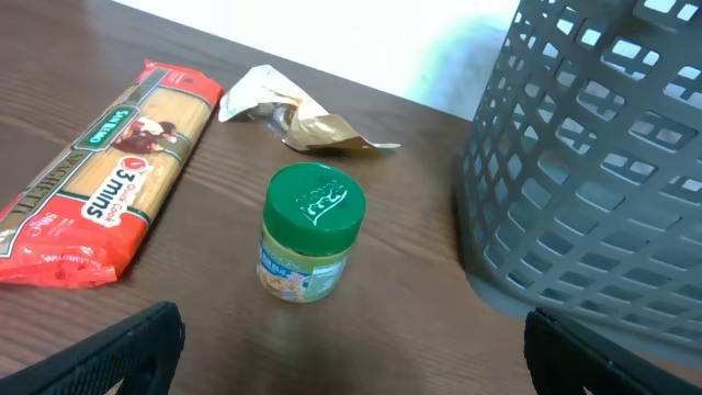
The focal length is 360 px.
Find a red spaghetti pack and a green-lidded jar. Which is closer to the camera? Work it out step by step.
Red spaghetti pack: at (105, 181), depth ≈ 26.4 cm
Green-lidded jar: at (312, 234), depth ≈ 21.1 cm
Depths: 21.1 < 26.4
Closer to the camera: green-lidded jar
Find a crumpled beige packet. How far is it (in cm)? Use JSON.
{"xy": [290, 109], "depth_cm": 40.5}
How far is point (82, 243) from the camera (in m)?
0.22
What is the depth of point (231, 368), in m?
0.22
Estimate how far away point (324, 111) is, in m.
0.40
